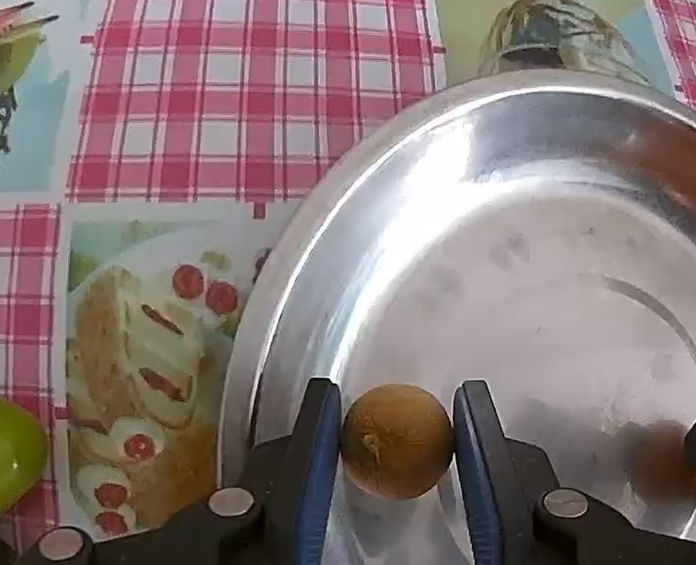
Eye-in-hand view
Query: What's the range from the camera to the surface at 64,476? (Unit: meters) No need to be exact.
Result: The surface at 64,476 sits about 0.14 m away.
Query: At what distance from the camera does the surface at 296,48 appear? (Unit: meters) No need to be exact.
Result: Somewhere near 0.18 m.
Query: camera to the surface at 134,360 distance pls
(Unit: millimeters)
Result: Approximately 152 mm.
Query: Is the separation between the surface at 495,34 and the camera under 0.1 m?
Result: No
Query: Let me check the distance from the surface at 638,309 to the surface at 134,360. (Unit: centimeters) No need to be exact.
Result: roughly 17 cm
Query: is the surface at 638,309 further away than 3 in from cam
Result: Yes
